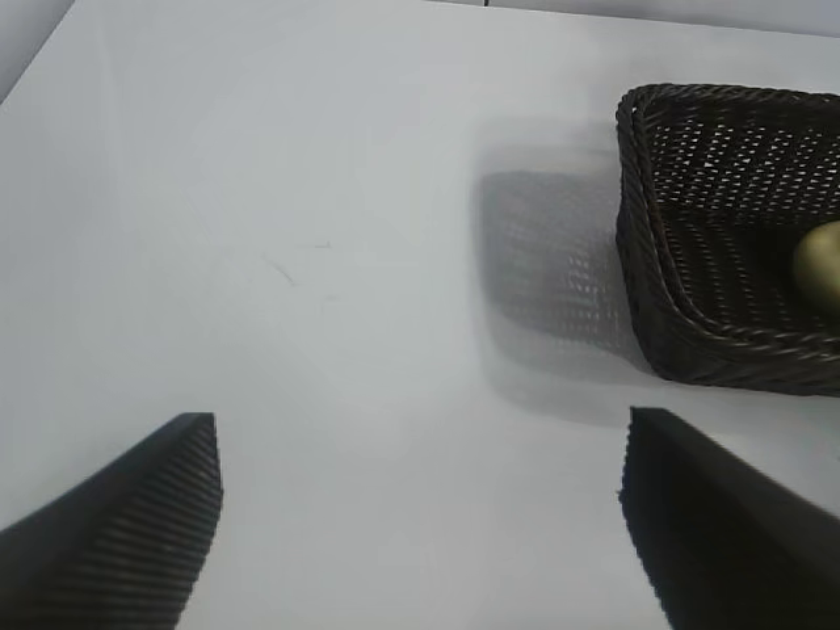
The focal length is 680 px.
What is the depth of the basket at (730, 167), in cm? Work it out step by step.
True size: about 18.6 cm
Edges: (728, 87), (728, 385)
Size in pixels = 385 - 87 = 298 px
Distance = focal length * true size / size in pixels = 680 * 18.6 / 298 = 42.4 cm
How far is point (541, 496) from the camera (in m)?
0.36
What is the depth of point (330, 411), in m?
0.38
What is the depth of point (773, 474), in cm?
38.3
